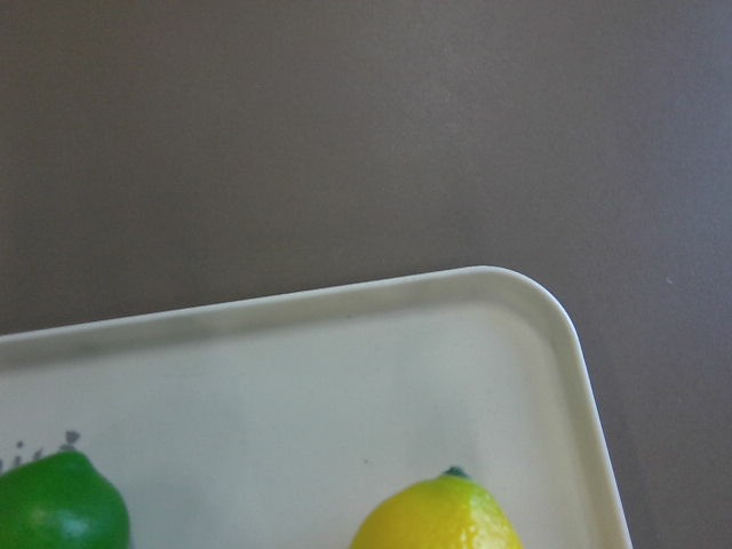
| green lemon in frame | true |
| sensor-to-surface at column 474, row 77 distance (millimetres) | 244 |
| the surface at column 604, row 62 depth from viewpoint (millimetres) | 247 |
